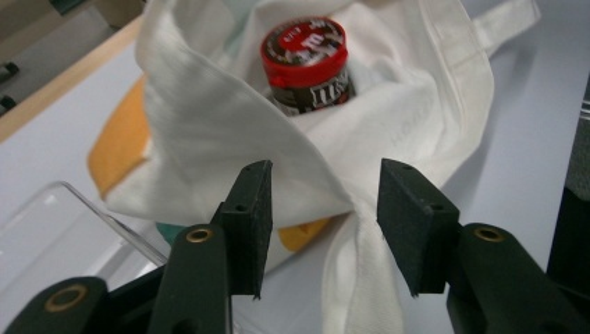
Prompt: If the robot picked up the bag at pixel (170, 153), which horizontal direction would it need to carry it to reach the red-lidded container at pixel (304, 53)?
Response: Right

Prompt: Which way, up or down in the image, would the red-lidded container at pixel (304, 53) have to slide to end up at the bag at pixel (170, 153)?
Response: Down

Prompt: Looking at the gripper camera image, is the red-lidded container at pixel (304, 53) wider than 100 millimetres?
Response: Nope

